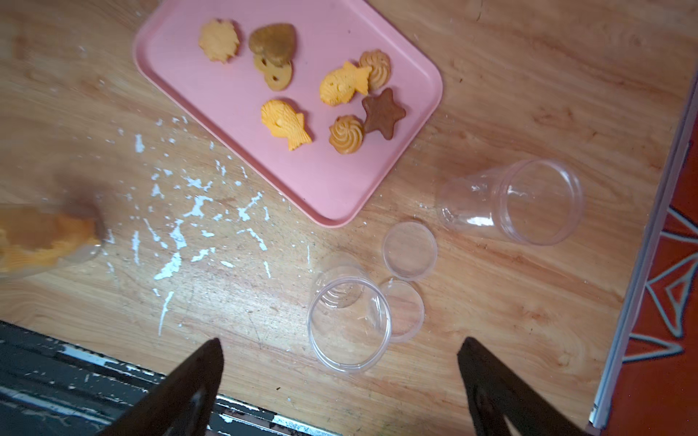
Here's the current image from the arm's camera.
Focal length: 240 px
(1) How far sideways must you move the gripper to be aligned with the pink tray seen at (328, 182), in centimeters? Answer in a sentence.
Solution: Taken left-right from the claw, the pink tray seen at (328, 182) is located 1.8 cm left.
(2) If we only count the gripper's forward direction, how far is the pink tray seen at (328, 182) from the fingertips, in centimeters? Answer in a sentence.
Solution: The along-axis distance from the fingertips to the pink tray seen at (328, 182) works out to 21.3 cm.
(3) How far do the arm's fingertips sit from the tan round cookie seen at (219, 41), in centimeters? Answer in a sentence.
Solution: The tan round cookie seen at (219, 41) sits 32.1 cm from the gripper's fingertips.
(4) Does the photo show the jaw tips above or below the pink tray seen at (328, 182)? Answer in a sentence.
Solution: In the photo, the jaw tips are below the pink tray seen at (328, 182).
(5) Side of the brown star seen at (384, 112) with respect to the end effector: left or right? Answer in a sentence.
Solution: Relative to the end effector, the brown star seen at (384, 112) falls on the right.
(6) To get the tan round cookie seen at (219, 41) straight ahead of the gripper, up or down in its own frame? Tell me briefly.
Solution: The gripper should go up.
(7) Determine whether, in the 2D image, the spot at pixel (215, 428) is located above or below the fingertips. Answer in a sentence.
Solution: In the 2D image, the spot at pixel (215, 428) is below the fingertips.
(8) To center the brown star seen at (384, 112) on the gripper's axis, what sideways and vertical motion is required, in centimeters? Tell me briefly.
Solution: Move the gripper 4.6 cm right and 5.9 cm up.
